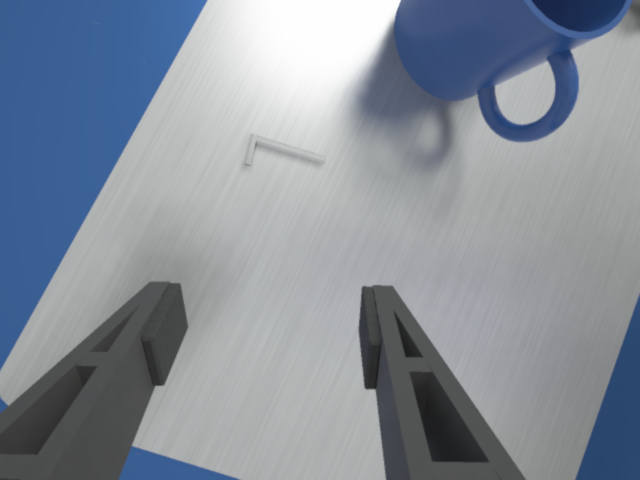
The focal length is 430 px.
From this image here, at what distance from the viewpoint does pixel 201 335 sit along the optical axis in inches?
8.61

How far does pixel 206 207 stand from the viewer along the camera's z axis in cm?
21.9

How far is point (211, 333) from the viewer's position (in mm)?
220

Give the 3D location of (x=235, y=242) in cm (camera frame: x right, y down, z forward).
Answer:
(-4.4, 0.1, 22.4)

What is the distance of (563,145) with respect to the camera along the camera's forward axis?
0.297 metres

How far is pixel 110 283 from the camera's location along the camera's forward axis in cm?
20.5

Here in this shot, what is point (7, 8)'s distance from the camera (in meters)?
0.192

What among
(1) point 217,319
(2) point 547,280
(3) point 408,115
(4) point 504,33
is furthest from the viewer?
(2) point 547,280

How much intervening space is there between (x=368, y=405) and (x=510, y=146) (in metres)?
0.190

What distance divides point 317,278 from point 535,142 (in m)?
0.179

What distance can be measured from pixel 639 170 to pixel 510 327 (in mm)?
164

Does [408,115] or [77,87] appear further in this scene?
[408,115]

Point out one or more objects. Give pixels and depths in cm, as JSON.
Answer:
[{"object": "hex key", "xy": [280, 147], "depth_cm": 22.8}, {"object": "mug", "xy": [500, 50], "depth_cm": 20.3}]

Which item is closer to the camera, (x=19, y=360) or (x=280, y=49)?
(x=19, y=360)

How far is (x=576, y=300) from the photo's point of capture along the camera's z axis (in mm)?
302

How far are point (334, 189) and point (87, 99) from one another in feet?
0.429

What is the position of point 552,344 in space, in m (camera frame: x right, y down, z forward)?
(0.161, 0.072, 0.295)

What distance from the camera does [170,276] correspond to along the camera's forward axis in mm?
214
